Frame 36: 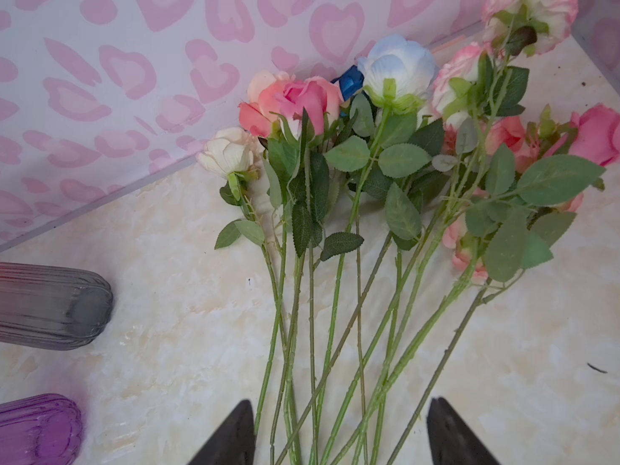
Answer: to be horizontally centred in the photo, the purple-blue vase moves right.
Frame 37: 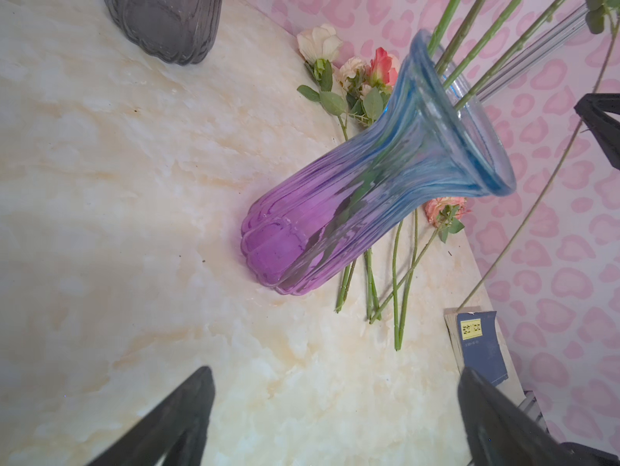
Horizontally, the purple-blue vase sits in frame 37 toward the right.
